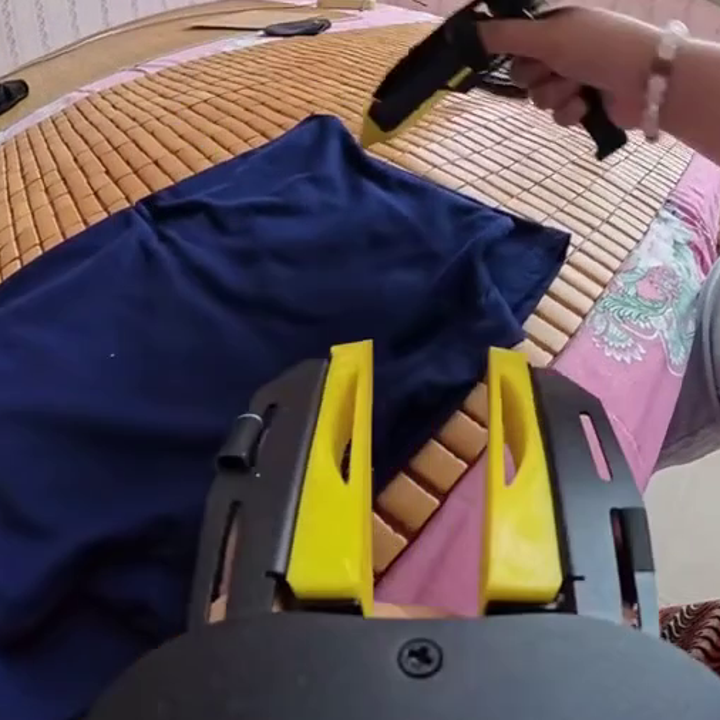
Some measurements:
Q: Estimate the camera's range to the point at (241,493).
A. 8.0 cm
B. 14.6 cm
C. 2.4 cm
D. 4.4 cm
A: A. 8.0 cm
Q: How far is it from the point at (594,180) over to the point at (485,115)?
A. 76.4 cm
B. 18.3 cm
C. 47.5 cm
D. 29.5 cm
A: B. 18.3 cm
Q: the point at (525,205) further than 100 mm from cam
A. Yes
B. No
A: A. Yes
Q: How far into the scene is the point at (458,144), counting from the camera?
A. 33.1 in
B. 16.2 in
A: B. 16.2 in
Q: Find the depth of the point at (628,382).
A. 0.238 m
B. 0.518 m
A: A. 0.238 m
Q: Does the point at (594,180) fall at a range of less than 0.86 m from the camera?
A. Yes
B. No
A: A. Yes
